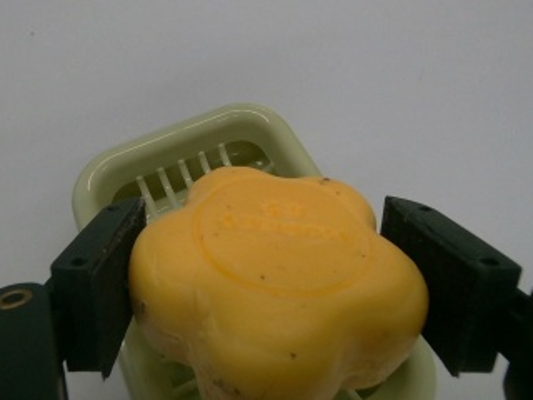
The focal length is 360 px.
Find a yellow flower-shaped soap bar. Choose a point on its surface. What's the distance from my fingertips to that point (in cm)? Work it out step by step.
Where the fingertips would meet: pixel (255, 224), depth ≈ 11.4 cm
Yellow flower-shaped soap bar: pixel (280, 295), depth ≈ 6.3 cm
Ahead = object depth − fingertip depth = 6.3 − 11.4 = -5.1 cm
Right of the fingertips ≈ 0.0 cm
Down from the fingertips ≈ 0.9 cm
Straight-line distance = √(ahead² + right² + down²) = √((-5.1)² + 0.0² + 0.9²) = 5.2 cm
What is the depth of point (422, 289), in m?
0.072
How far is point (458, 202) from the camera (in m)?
0.158
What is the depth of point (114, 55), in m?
0.193
